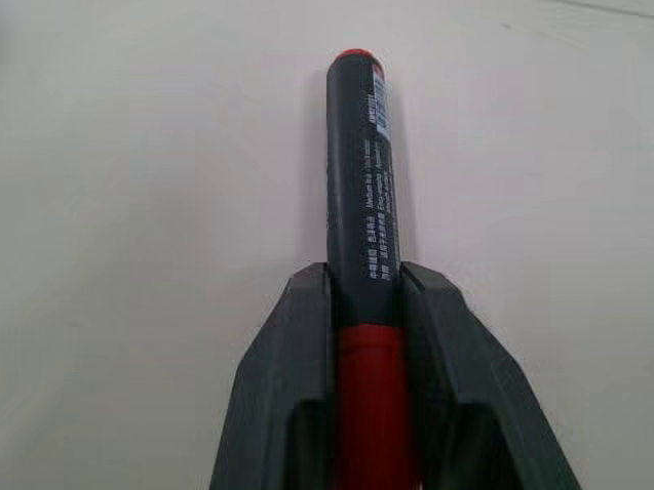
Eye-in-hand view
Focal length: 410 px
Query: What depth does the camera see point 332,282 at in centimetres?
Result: 8.9cm
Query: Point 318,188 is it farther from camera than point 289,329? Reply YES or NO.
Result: YES
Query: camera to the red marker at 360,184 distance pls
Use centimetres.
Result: 9.6cm
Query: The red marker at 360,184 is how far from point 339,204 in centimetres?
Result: 0.7cm
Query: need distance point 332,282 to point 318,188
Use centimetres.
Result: 3.6cm
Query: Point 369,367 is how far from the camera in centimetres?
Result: 7.7cm
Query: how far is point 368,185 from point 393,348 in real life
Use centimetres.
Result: 3.8cm
